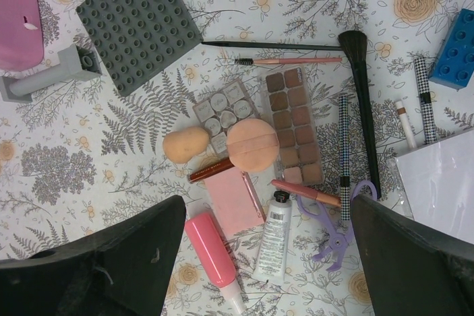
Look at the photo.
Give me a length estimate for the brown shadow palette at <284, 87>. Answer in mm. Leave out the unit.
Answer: 127
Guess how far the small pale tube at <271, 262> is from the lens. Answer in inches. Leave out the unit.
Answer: 13.4
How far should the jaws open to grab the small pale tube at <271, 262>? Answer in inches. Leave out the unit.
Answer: 1.1
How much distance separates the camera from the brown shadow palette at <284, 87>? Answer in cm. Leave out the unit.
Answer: 32.0
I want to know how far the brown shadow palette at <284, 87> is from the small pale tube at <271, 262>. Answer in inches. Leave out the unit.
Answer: 7.9
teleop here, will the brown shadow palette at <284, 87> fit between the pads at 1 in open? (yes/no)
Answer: No
